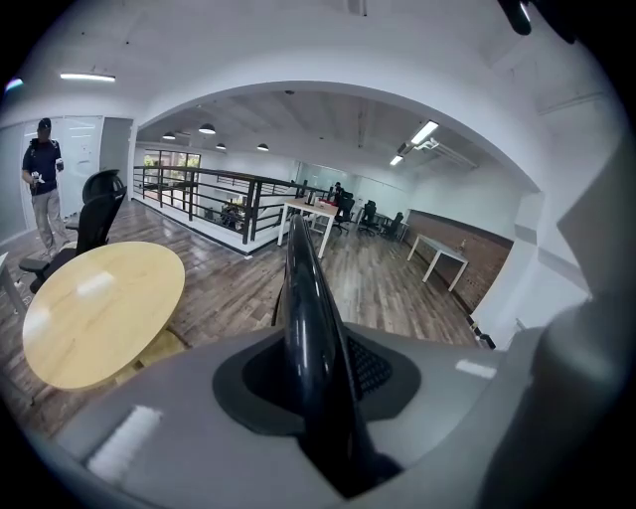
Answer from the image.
1. At what distance from the camera does point (221, 240) appear (feet)?
6.3
2. Of point (180, 224) and point (397, 330), which is a longer way from the camera?
point (180, 224)
3. Can you tell if point (382, 243) is closer to the camera than point (204, 225)? Write 1 for yes and 0 for no.
0
4. Tell me how far into the scene point (413, 334) sits, measured from the camera. (Unit: feet)
4.2
5. If I'm looking through this camera, how far away is point (259, 270) (feet)?
5.5
6. what is distance between point (259, 270) and point (204, 225)
(Unit: feet)
4.7
